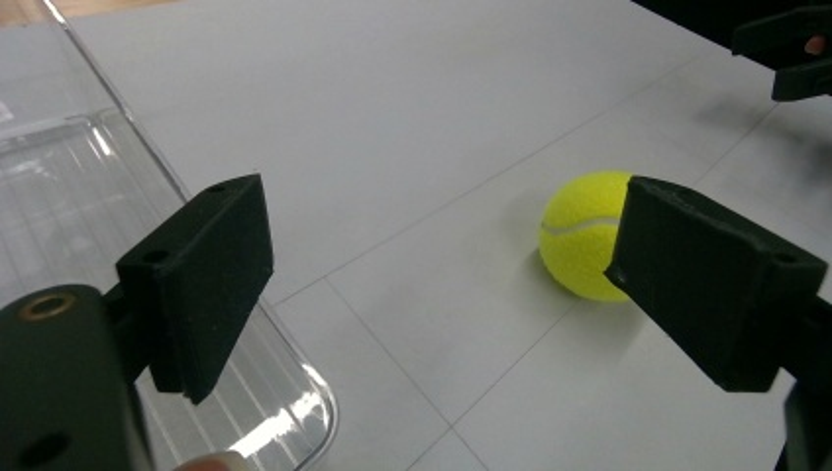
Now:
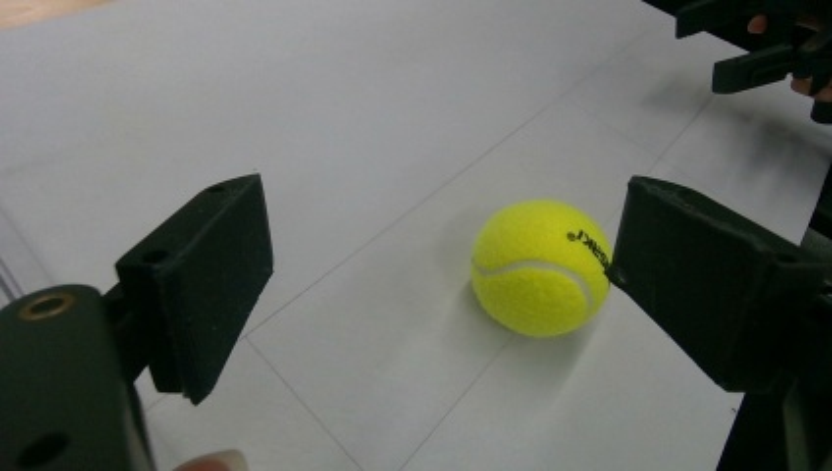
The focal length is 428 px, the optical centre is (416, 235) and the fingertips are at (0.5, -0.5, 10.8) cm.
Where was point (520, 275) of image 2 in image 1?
[594, 231]
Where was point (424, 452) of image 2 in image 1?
[492, 396]
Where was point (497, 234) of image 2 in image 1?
[571, 197]
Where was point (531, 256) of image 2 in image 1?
[605, 214]
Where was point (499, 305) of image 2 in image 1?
[570, 263]
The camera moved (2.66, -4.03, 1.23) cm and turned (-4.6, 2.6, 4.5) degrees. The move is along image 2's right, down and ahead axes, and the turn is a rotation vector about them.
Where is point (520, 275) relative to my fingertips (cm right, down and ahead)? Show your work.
Same point in image 1: (594, 231)
Lens distortion: small
Corrected for the turn = (594, 231) rotated by (4.6, -2.6, -4.5) degrees = (570, 184)
Parallax in y = 184 - 275 = -91 px
Pixels from centre = 184 - 235 = -51 px
Depth = (focal length * move down - pixels from centre * move ahead) / parallax = (428 * (-4.03) - (-51) * 1.23) / (-91) = (-1724.84 - (-62.73)) / (-91) = -1662.11 / (-91) = 18.3 cm
Right of the camera = (x - centre x) * depth / focal length = (520 - 416) * 18.3 / 428 = 4.4 cm
Down from the camera = (y - centre y) * depth / focal length = (275 - 235) * 18.3 / 428 = 1.7 cm
Offset = (right, down, depth) - fingertips = (4.4, 1.7, 18.3) - (0.5, -0.5, 10.8) = (3.9, 2.2, 7.5) cm
Would the fingertips close on that exact spot? no
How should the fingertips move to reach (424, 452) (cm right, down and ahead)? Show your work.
Same point in image 1: (492, 396)
Lens distortion: small
Corrected for the turn = (492, 396) rotated by (4.6, -2.6, -4.5) degrees = (481, 351)
Parallax in y = 351 - 452 = -101 px
Pixels from centre = 351 - 235 = 116 px
Depth = (focal length * move down - pixels from centre * move ahead) / parallax = (428 * (-4.03) - 116 * 1.23) / (-101) = (-1724.84 - 142.68) / (-101) = -1867.52 / (-101) = 18.5 cm
Right of the camera = (x - centre x) * depth / focal length = (424 - 416) * 18.5 / 428 = 0.3 cm
Down from the camera = (y - centre y) * depth / focal length = (452 - 235) * 18.5 / 428 = 9.4 cm
Offset = (right, down, depth) - fingertips = (0.3, 9.4, 18.5) - (0.5, -0.5, 10.8) = (-0.2, 9.9, 7.7) cm
Would the fingertips close on that exact spot? no
